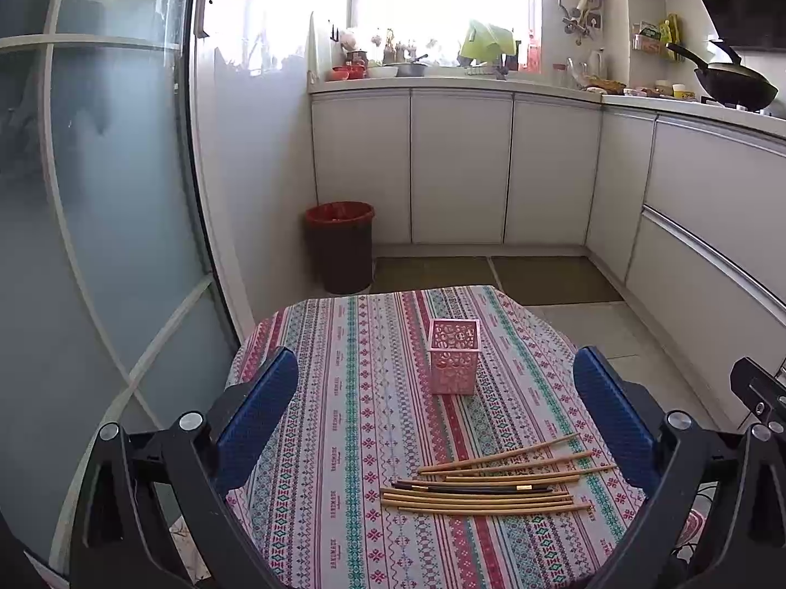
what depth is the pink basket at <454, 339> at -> 53.7 cm.
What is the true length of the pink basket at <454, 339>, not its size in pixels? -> 11.9 cm.
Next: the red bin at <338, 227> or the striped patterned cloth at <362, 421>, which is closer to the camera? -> The striped patterned cloth.
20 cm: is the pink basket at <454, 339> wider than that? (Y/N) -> N.
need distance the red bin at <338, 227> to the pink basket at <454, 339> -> 72.4 cm.
